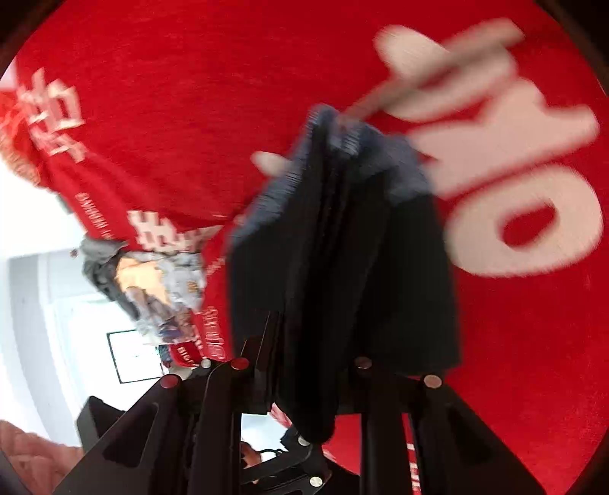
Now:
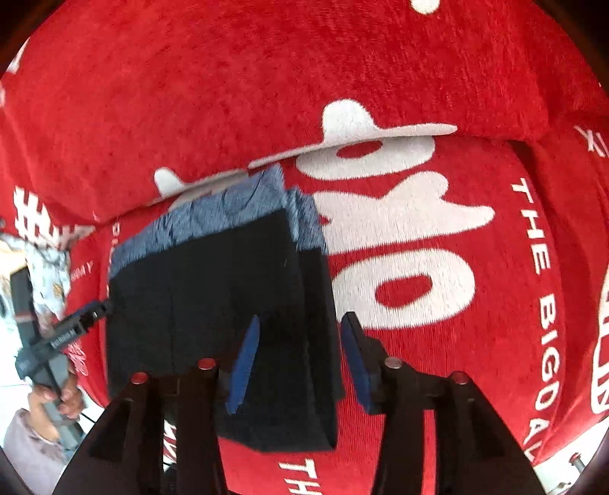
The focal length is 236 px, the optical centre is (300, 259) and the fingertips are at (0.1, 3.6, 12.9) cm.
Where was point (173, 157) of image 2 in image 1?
[266, 139]
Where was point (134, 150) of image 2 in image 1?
[229, 145]
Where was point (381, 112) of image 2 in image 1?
[436, 31]
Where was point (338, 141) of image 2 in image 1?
[414, 74]
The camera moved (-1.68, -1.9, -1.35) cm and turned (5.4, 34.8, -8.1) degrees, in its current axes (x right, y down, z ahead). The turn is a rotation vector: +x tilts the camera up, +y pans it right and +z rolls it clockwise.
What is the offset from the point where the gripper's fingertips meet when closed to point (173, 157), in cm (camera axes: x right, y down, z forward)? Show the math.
Match in image 1: (266, 139)
Lens distortion: too large to triangulate
Depth by eye ≈ 19.7 cm
Right of the camera ≈ -12.8 cm
Down from the camera ≈ -10.3 cm
From the fingertips = (right, down, depth) - fingertips = (-12.8, -10.3, 19.7) - (0.1, 3.6, 12.9) = (-12.9, -13.9, 6.8) cm
Would closing now pinch that exact spot? no
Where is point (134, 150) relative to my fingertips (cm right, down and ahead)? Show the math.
Match in image 1: (229, 145)
Lens distortion: too large to triangulate
Depth by eye ≈ 18.4 cm
Right of the camera ≈ -17.6 cm
Down from the camera ≈ -11.5 cm
From the fingertips = (right, down, depth) - fingertips = (-17.6, -11.5, 18.4) - (0.1, 3.6, 12.9) = (-17.7, -15.1, 5.5) cm
Would closing now pinch that exact spot? no
